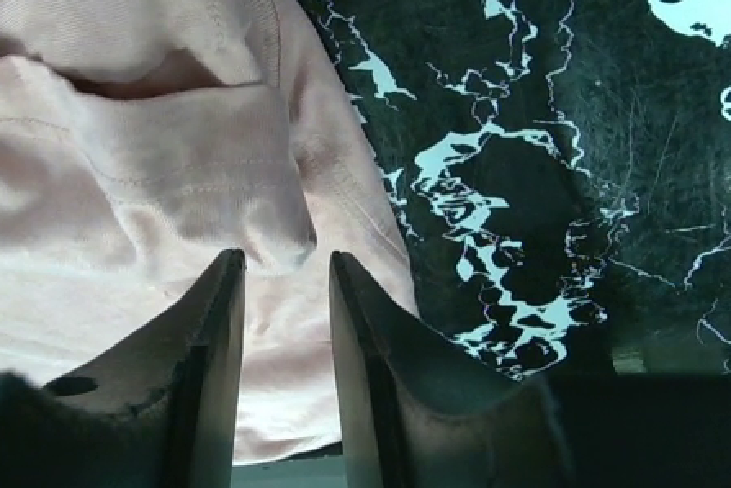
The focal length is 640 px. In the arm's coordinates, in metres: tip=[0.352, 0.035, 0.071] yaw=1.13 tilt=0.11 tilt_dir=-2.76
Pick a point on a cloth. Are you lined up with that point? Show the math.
Cloth: at (44, 94)
Spot straight below the gripper: (290, 216)
Offset right in the image ≈ -0.067 m
Offset up in the image ≈ 0.016 m
Image right, in the arm's axes = (cos(yaw), sin(yaw)) = (cos(1.13), sin(1.13)) = (0.427, 0.904)
Image up, in the arm's axes = (-sin(yaw), cos(yaw)) = (-0.904, 0.427)
Move = offset right * image right + offset up * image up = -0.067 * (0.427, 0.904) + 0.016 * (-0.904, 0.427) = (-0.043, -0.054) m
New position = tip + move = (0.352, 0.035) + (-0.043, -0.054) = (0.309, -0.019) m
Length of the move = sqrt((-0.043)^2 + (-0.054)^2) = 0.069 m
Lined up (within 0.02 m)? 0.069 >= 0.02, so no
